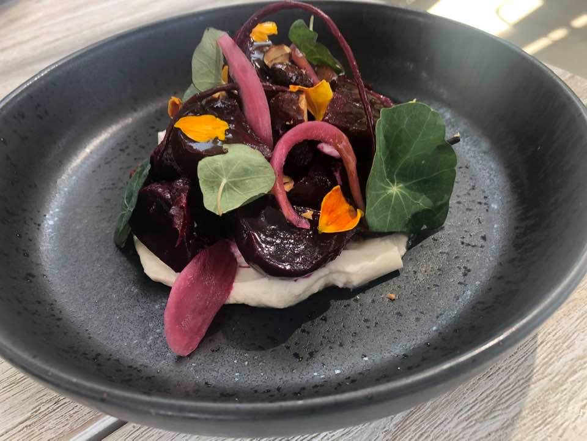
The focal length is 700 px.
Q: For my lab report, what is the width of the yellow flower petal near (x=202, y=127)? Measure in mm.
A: About 10 millimetres.
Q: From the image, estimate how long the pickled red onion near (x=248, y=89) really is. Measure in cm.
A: About 4.6 centimetres.
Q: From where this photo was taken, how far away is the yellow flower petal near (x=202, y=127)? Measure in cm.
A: About 25.4 centimetres.
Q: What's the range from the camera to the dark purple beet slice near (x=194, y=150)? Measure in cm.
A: About 25.1 centimetres.
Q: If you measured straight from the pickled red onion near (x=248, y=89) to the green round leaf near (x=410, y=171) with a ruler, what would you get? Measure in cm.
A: About 6.8 centimetres.
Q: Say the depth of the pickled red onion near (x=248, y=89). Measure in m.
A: About 0.263 metres.
